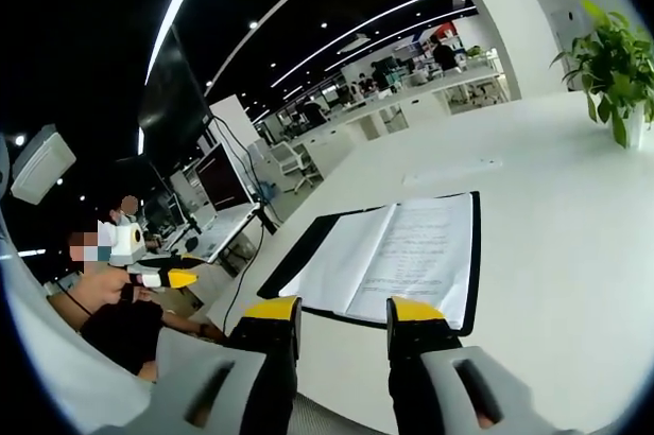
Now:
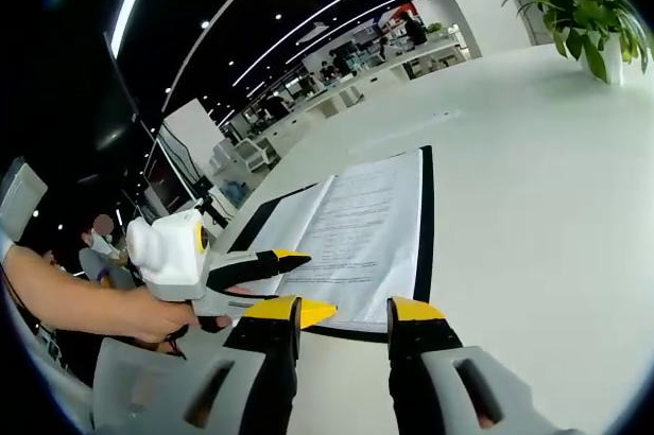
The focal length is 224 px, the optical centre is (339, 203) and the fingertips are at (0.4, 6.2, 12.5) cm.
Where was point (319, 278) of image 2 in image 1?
[395, 289]
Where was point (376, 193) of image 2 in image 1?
[437, 227]
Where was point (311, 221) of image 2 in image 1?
[380, 243]
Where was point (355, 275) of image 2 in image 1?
[424, 289]
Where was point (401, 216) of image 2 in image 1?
[459, 249]
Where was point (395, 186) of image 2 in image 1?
[452, 223]
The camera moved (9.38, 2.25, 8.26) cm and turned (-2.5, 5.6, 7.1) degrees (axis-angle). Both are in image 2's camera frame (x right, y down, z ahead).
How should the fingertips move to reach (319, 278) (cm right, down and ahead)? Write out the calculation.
Match in image 1: (395, 289)
Lens distortion: too large to triangulate
Depth ≈ 25.3 cm
Right of the camera ≈ -2.4 cm
Down from the camera ≈ 8.8 cm
Offset = (right, down, depth) - fingertips = (-2.4, 8.8, 25.3) - (0.4, 6.2, 12.5) = (-2.8, 2.6, 12.8) cm
Between the fingers? no
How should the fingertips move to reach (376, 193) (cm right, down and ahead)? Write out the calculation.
Match in image 1: (437, 227)
Lens distortion: too large to triangulate
Depth ≈ 32.8 cm
Right of the camera = (x - centre x) * depth / focal length = (376 - 339) * 32.8 / 224 = 5.4 cm
Down from the camera = (y - centre y) * depth / focal length = (193 - 203) * 32.8 / 224 = -1.5 cm
Offset = (right, down, depth) - fingertips = (5.4, -1.5, 32.8) - (0.4, 6.2, 12.5) = (5.0, -7.7, 20.3) cm
Between the fingers? no
